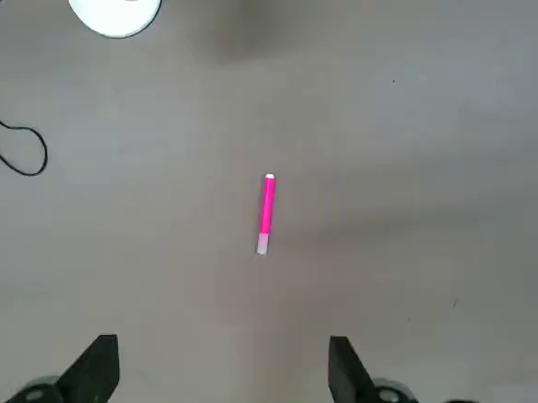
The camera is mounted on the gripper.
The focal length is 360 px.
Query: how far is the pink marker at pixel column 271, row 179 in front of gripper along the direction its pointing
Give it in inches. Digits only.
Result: 16.7
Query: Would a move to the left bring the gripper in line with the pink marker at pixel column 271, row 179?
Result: No
